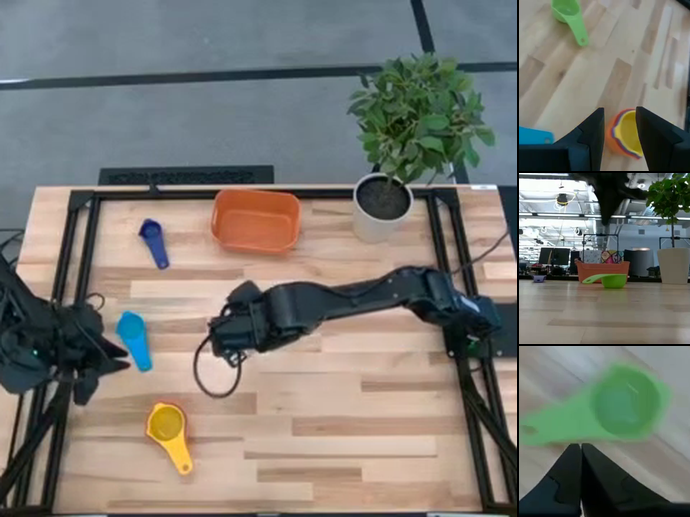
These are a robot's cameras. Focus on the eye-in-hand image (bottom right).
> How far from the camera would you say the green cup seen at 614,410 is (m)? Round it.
approximately 0.25 metres
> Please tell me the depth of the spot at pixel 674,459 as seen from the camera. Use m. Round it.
approximately 0.28 metres
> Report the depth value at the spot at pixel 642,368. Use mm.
approximately 271 millimetres
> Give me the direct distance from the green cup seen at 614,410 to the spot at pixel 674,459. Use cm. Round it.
approximately 8 centimetres
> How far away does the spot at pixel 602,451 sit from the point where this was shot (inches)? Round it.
approximately 10 inches
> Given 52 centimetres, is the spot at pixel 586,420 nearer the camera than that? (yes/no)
yes
